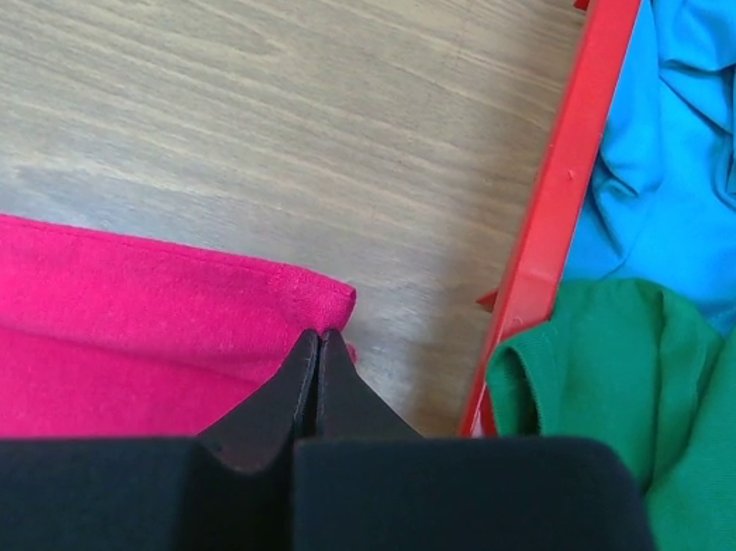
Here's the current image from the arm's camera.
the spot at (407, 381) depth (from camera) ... 23 cm
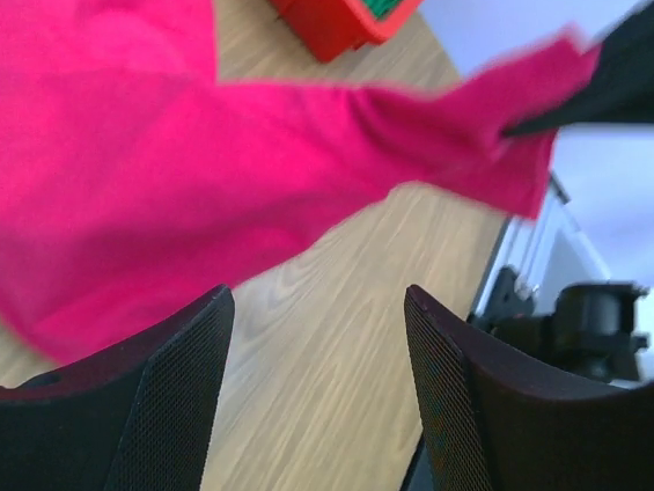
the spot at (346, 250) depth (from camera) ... 39 cm
